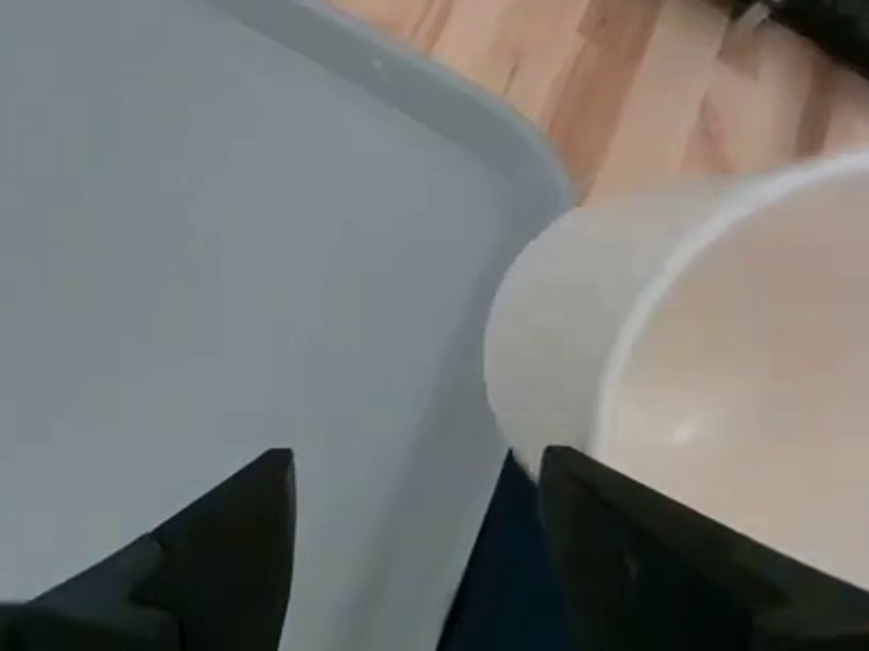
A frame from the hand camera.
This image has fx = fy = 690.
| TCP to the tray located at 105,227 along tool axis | 18.8 centimetres |
